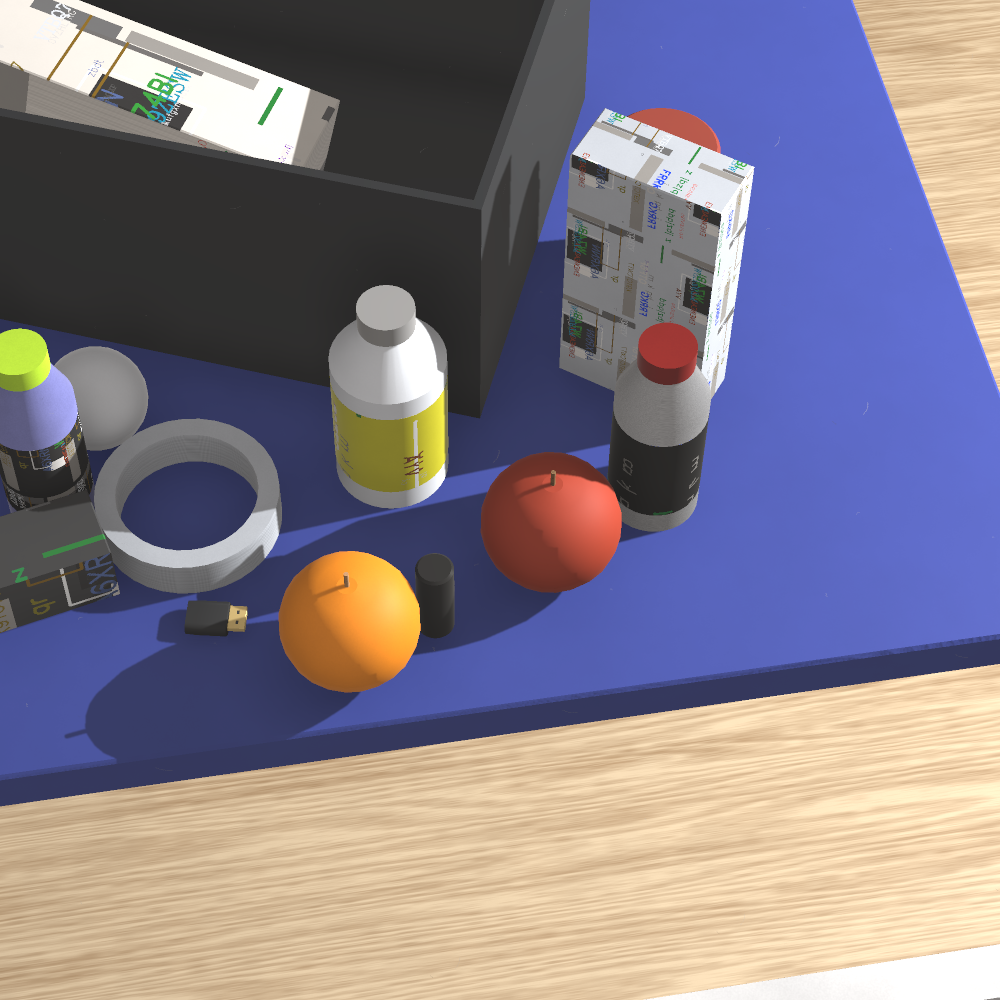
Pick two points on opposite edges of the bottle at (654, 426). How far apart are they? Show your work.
Actual span ≈ 4.8 cm
Edge pixels: (612, 422), (706, 431)
Span in the image = √((706 - 612)² + (431 - 422)²) = 94 px
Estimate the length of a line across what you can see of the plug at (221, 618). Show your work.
Actual span ≈ 3.1 cm
Edge pixels: (186, 617), (246, 620)
Span in the image = √((246 - 186)² + (620 - 617)²) = 60 px
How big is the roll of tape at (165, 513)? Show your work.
Actual span ≈ 9.7 cm
Edge pixels: (104, 534), (277, 476)
Span in the image = √((277 - 104)² + (534 - 476)²) = 182 px
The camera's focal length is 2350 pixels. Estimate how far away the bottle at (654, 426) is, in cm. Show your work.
Depth = focal length · actual span / span in the image = 2350 · 4.8 / 94 = 120.0 cm
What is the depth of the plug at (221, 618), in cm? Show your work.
Depth = focal length · actual span / span in the image = 2350 · 3.1 / 60 = 121.4 cm
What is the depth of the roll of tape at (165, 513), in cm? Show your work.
Depth = focal length · actual span / span in the image = 2350 · 9.7 / 182 = 125.2 cm
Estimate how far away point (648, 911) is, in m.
2.01
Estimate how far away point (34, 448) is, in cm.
119.7
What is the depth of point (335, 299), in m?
1.26
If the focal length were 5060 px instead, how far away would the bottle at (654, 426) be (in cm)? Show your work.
Depth = focal length · actual span / span in the image = 5060 · 4.8 / 94 = 258.4 cm
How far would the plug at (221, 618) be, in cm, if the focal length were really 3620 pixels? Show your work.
Depth = focal length · actual span / span in the image = 3620 · 3.1 / 60 = 187.0 cm
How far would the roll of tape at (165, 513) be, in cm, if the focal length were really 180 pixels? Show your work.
Depth = focal length · actual span / span in the image = 180 · 9.7 / 182 = 9.6 cm
